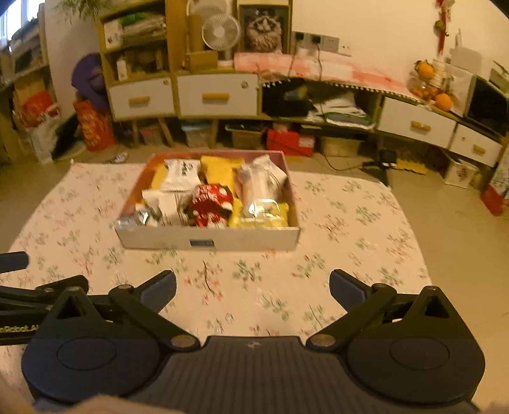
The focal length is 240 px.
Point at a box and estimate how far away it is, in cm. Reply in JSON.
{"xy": [290, 143], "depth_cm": 107.8}
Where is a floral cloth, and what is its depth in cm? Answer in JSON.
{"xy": [356, 229], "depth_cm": 35.2}
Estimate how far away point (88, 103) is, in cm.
98.4
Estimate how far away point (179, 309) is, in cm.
25.2
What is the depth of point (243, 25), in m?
0.89
